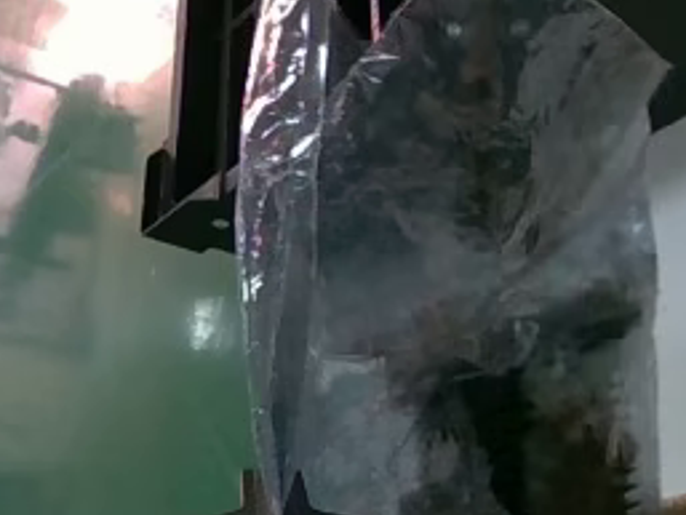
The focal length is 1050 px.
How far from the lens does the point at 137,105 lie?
3.24 meters

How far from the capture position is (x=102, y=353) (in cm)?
296.0

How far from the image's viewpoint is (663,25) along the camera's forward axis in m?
0.48

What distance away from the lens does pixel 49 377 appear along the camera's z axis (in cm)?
325.2

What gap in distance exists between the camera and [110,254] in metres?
3.12

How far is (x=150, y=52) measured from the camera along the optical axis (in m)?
3.27

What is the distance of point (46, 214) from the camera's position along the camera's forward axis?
143.91 inches

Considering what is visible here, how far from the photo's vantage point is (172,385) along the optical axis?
259.1 centimetres
